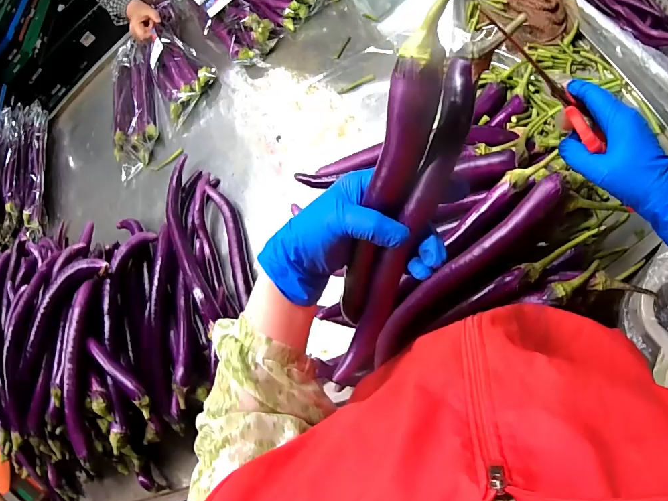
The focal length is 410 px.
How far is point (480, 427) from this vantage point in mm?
224

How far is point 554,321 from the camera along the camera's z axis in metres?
0.350

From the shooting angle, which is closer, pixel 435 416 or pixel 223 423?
pixel 435 416

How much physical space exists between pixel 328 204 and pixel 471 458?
19.8 centimetres

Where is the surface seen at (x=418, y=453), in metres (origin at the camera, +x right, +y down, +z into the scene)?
(0.041, 0.117, 0.212)

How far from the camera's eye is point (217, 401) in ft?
1.151

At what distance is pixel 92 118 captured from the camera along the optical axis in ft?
3.050

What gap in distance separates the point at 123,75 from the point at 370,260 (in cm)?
84.2

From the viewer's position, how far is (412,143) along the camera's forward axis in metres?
0.258

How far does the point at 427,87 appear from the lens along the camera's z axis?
0.231 metres

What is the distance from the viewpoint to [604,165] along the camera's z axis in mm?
250

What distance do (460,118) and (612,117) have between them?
12.0 centimetres

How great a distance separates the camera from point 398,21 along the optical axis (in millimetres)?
642

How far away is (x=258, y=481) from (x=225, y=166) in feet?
1.907

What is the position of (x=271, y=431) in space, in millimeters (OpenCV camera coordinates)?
(-61, 156, 332)

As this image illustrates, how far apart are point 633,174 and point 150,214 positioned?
0.794 metres

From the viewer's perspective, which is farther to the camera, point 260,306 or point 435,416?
point 260,306

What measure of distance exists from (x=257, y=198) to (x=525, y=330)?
0.475m

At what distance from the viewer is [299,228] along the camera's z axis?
314 millimetres

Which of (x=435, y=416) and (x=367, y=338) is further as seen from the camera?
(x=367, y=338)

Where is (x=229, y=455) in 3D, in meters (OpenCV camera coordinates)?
(-0.091, 0.162, 0.292)
